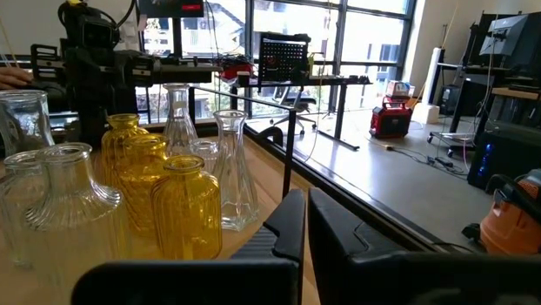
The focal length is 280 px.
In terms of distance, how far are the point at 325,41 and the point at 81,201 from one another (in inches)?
169.63

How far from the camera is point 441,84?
4411mm

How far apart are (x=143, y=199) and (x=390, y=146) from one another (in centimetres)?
354.5

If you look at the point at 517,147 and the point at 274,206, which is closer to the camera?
the point at 274,206

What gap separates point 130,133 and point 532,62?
12.541ft

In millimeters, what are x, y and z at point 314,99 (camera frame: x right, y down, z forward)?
(607, -721, 3863)

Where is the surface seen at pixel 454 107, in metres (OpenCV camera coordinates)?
(2.841, -0.690, 4.245)

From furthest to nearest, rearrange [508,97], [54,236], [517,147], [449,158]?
1. [449,158]
2. [508,97]
3. [517,147]
4. [54,236]

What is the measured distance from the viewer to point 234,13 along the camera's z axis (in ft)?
11.55

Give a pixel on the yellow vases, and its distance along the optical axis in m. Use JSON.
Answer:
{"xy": [187, 212], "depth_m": 0.254}

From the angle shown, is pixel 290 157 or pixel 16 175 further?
pixel 290 157

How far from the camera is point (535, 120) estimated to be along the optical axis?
259.3 centimetres

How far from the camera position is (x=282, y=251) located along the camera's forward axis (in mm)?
60

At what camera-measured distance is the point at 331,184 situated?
0.51m

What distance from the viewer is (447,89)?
430.7 centimetres

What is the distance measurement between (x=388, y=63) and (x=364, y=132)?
149.3cm

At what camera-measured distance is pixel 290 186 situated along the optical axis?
1.695 feet

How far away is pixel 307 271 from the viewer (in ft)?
1.07
